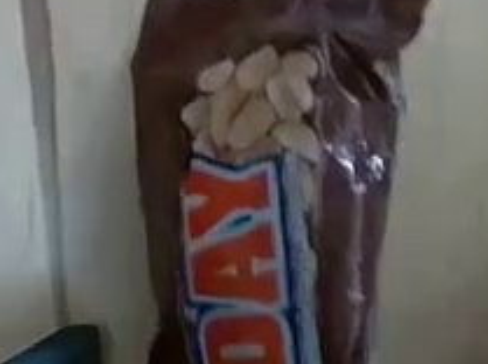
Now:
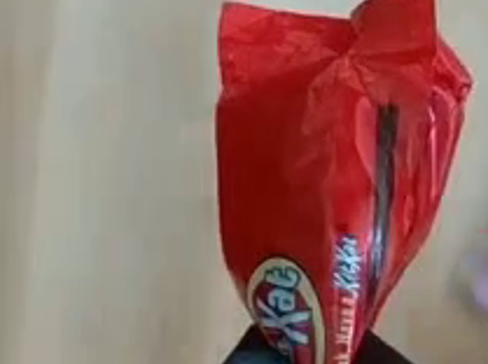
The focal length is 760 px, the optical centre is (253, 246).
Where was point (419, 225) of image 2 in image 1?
moved
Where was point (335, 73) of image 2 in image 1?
moved
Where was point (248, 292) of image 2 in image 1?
moved
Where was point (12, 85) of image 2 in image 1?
out of view
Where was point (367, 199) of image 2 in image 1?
moved
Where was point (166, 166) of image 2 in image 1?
out of view
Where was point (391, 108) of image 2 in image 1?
moved
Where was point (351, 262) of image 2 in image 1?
moved
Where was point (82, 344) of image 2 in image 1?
out of view
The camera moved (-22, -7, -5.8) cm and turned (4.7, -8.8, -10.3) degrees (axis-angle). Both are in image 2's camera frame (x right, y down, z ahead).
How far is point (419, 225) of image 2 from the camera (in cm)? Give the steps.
Same point in image 1: it moved, so can't triangulate
Estimated depth ≈ 9.6 cm
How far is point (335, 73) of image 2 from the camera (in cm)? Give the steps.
Same point in image 1: it moved, so can't triangulate
Estimated depth ≈ 9.6 cm
